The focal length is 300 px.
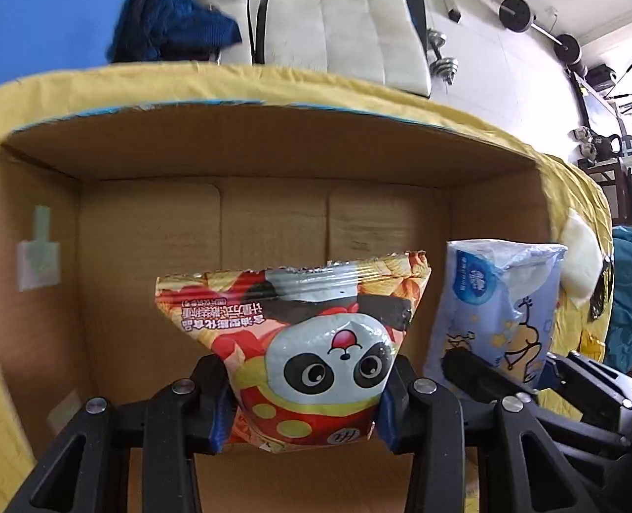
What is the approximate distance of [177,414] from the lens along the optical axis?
0.218 feet

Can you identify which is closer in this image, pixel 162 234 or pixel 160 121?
pixel 160 121

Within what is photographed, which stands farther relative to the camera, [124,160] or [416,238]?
[416,238]

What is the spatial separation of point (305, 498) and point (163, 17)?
703 mm

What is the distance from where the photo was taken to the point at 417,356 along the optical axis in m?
0.25

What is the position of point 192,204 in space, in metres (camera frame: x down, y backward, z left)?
(-0.034, -0.190, 0.083)

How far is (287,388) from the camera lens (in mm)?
79

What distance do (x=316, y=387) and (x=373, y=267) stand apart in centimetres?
3.8

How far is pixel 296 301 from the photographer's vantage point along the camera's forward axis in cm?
8.0

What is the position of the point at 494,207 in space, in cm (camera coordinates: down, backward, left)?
(-3.6, -19.9, -13.6)

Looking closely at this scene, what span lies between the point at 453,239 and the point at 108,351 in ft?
0.95

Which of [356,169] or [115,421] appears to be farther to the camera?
[356,169]

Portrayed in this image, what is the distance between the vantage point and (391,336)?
0.08 m

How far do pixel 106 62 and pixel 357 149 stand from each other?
51.2cm

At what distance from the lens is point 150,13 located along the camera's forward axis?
1.156ft

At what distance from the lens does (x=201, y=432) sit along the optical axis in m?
0.07

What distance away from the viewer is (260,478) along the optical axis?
196mm

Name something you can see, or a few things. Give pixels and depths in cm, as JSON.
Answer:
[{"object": "panda snack bag", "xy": [313, 348], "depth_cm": 7.7}, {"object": "open cardboard box", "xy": [249, 160], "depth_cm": 16.4}]
